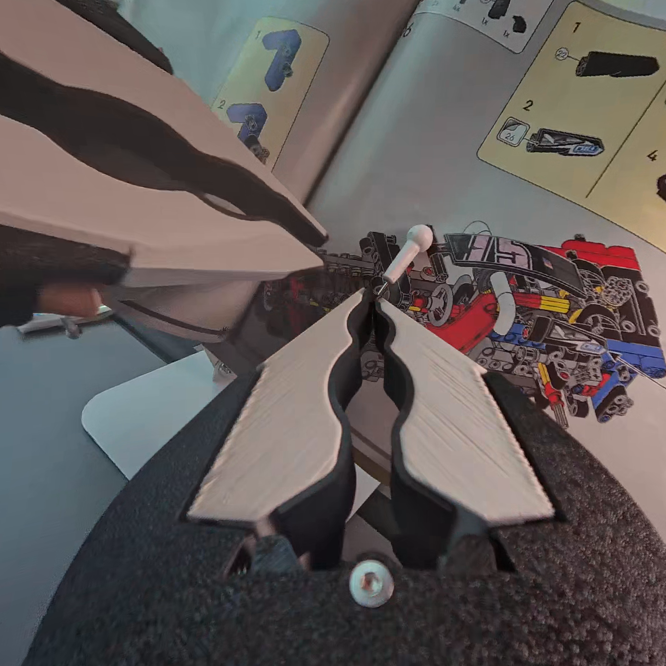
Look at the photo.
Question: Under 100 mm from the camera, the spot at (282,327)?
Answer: No

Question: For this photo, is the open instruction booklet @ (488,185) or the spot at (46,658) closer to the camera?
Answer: The spot at (46,658)

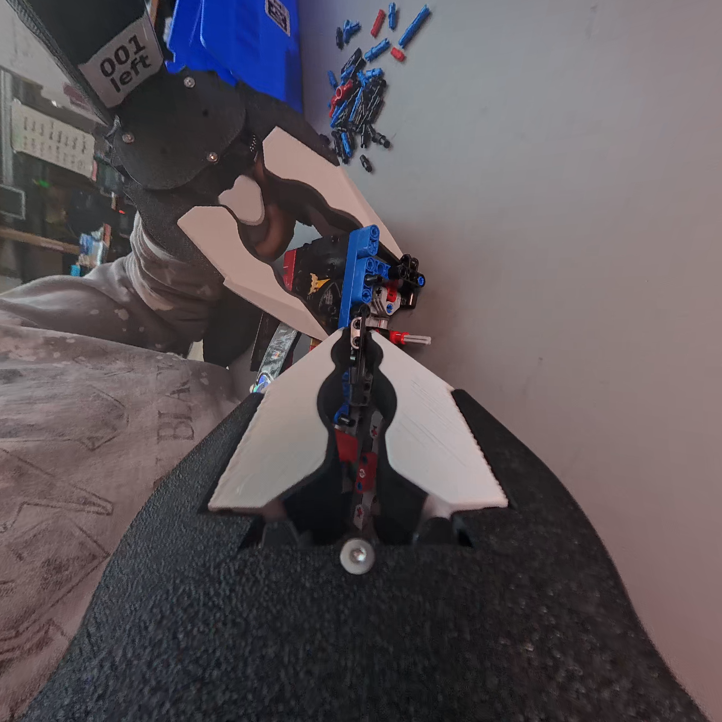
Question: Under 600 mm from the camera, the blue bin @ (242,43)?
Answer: Yes

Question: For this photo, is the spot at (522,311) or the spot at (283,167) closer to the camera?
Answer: The spot at (522,311)

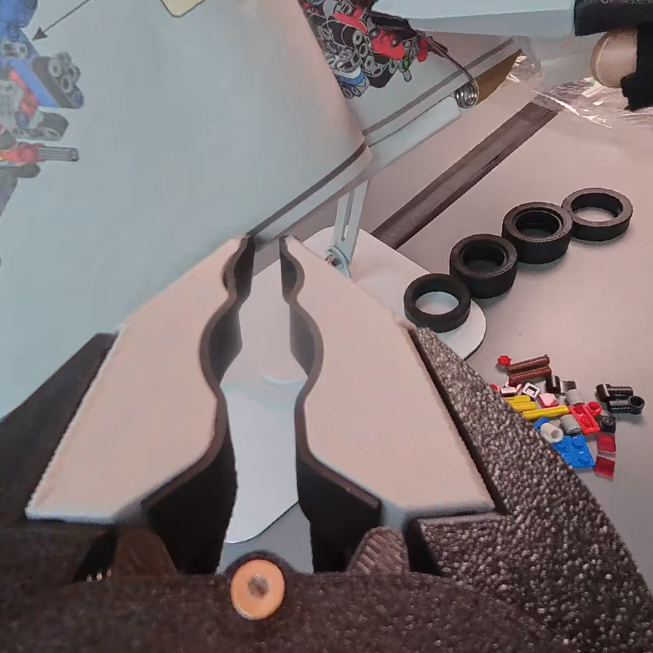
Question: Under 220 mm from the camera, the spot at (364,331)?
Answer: Yes

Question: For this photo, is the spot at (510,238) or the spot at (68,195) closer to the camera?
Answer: The spot at (68,195)

